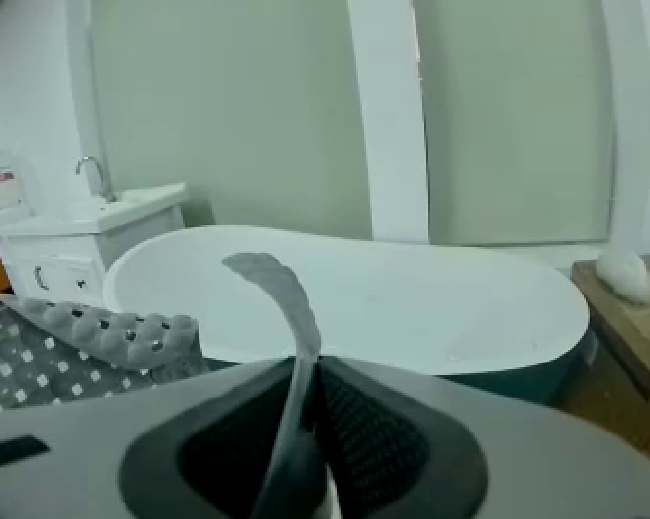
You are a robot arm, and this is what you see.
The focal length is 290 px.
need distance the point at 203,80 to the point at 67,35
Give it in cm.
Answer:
Looks like 103.2 cm.
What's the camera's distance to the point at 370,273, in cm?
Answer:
Around 108.4 cm.
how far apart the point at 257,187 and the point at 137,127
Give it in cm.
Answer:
82.0 cm or so.
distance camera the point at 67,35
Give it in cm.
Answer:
Maybe 103.6 cm.
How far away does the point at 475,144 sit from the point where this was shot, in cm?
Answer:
Its depth is about 101.4 cm.
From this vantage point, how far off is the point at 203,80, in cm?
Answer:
114.9 cm or so.
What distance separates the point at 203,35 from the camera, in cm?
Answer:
About 105.5 cm from the camera.
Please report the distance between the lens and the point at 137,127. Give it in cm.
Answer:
Roughly 133.2 cm.
